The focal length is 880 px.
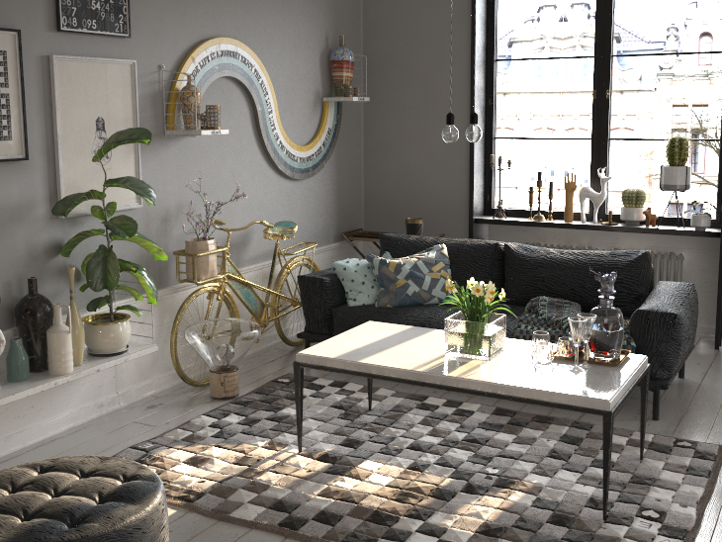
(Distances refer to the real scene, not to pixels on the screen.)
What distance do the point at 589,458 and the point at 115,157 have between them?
285 centimetres

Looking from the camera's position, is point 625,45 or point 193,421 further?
point 625,45

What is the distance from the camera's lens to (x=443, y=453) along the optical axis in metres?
4.14

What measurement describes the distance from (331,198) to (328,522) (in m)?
3.59

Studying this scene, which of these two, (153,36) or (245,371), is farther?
(245,371)

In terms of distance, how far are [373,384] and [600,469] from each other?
164 cm

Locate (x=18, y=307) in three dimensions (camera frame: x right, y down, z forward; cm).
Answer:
(-161, 17, 410)

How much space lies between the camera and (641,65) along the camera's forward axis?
1388 inches

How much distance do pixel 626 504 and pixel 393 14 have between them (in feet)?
14.4

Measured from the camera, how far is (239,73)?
5.51 meters

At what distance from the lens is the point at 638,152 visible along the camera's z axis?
118ft

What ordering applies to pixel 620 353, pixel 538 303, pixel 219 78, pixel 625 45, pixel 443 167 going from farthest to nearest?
pixel 625 45 → pixel 443 167 → pixel 219 78 → pixel 538 303 → pixel 620 353

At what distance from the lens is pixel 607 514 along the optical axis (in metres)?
3.51

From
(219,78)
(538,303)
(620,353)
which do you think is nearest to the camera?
(620,353)

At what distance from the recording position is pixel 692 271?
625cm

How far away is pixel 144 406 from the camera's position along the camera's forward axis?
4.88 meters

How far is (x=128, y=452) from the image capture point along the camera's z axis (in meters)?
4.16

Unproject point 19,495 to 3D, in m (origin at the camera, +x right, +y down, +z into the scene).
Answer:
(-1.14, 0.75, 2.95)

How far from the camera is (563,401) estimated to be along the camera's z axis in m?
3.47

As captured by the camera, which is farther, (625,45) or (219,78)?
(625,45)

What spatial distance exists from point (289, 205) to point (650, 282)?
2493mm

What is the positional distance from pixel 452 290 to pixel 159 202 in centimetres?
196

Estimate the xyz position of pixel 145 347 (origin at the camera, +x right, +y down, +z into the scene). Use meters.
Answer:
(-1.13, 0.40, 4.60)
